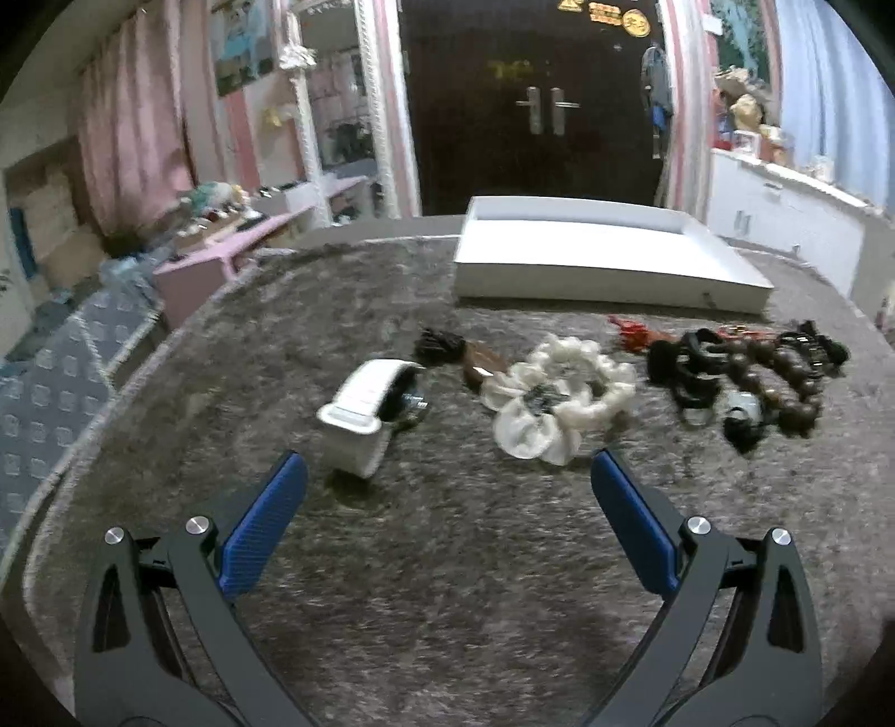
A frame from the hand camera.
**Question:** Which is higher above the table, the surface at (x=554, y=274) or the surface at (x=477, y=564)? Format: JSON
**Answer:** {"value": "surface at (x=554, y=274)"}

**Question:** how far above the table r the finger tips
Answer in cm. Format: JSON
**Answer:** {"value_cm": 4.0}

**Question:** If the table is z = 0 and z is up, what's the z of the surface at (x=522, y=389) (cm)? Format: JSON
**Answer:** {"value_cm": 1.5}

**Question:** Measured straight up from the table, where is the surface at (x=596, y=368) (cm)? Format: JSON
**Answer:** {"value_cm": 1.7}

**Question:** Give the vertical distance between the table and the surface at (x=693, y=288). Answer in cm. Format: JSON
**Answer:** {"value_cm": 2.1}

